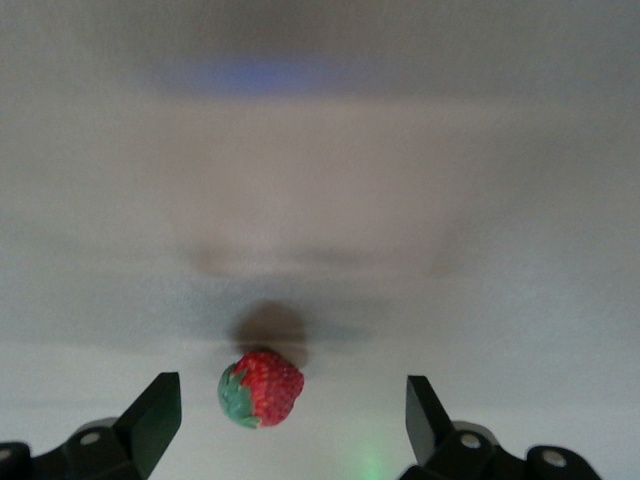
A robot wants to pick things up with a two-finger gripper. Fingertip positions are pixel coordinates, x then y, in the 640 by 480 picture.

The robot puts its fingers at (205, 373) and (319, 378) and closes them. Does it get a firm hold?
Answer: Yes

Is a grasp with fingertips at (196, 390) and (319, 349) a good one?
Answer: Yes

